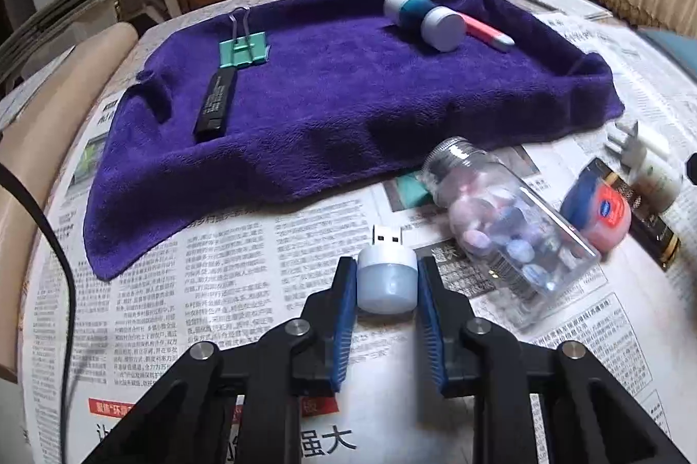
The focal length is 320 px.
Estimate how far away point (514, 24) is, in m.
0.250
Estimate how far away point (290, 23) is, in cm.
26.9
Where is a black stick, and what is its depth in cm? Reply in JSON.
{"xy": [216, 105], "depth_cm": 18.1}
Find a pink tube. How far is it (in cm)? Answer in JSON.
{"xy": [486, 33], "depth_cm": 24.7}
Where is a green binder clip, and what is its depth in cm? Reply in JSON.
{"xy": [245, 49], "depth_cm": 22.8}
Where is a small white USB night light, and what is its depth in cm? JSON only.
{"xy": [387, 282], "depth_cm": 10.5}
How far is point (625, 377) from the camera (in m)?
0.090
